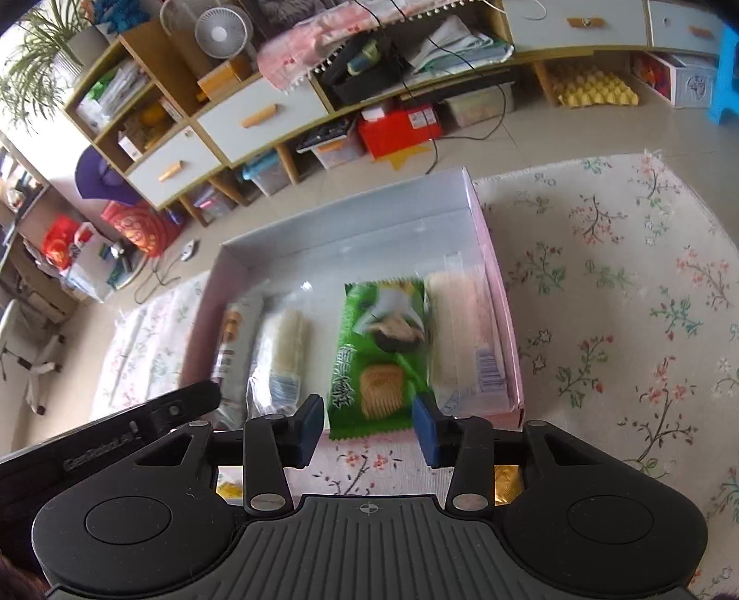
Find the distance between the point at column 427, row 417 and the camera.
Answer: ~0.103 m.
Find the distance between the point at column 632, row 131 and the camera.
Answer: ~0.616 m.
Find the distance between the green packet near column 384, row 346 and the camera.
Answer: ~0.192 m.
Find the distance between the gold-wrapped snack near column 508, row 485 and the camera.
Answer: ~0.144 m.
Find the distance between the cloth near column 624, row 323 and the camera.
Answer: ~0.177 m.
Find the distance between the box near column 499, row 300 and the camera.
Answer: ~0.187 m.
